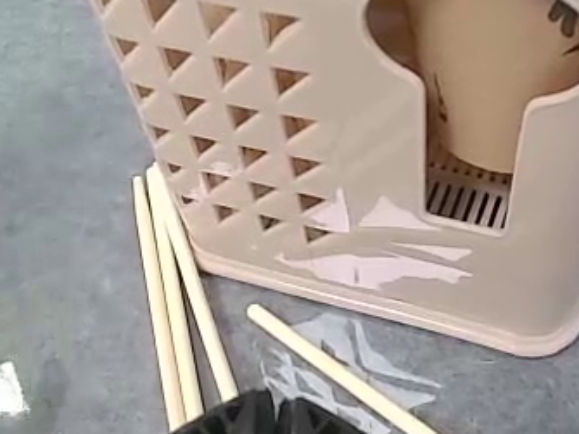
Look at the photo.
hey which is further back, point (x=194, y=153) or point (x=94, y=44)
Point (x=94, y=44).

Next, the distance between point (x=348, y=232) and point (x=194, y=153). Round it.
5 cm.

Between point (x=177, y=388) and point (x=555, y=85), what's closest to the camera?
Point (x=555, y=85).

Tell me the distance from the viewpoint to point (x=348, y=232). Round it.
23 cm.

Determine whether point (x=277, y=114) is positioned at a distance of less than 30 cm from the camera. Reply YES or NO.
YES.

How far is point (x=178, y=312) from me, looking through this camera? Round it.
26 cm.

